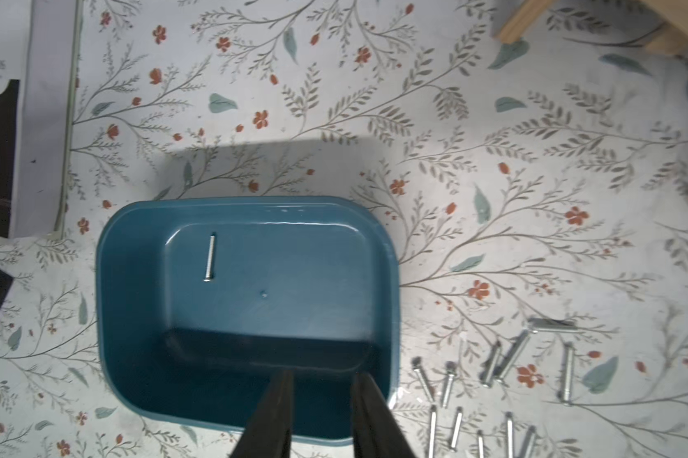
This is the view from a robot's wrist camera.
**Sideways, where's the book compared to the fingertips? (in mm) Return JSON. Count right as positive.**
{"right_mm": -323}

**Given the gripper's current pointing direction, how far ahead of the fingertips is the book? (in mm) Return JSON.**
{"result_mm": 269}

